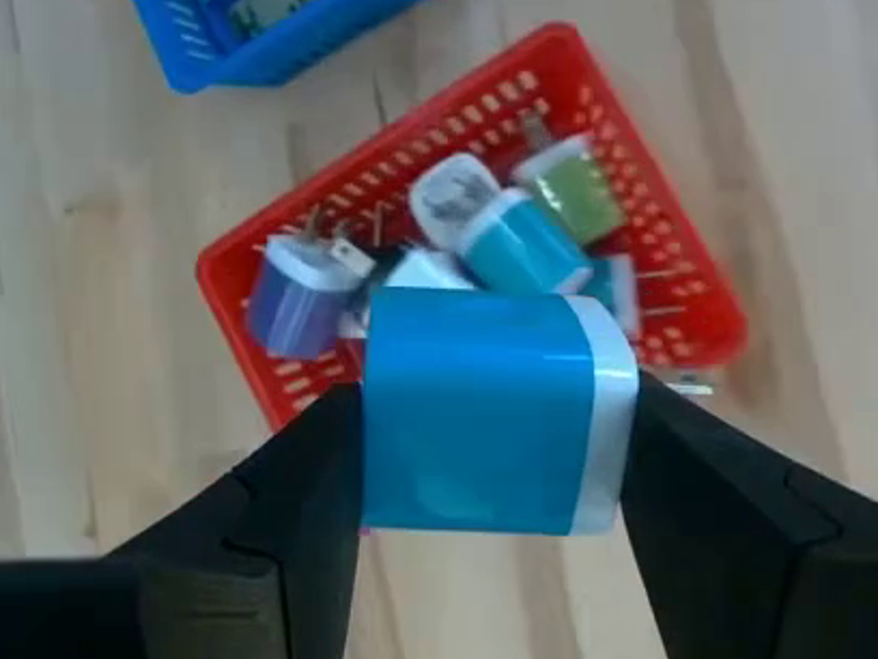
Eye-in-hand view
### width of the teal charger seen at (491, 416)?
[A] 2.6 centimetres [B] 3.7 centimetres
B

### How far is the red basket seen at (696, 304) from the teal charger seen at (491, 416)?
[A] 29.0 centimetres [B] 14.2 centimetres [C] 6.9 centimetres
B

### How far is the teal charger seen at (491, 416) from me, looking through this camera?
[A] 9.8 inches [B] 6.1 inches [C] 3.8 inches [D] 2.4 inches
C

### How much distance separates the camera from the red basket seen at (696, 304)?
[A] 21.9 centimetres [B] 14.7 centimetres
A

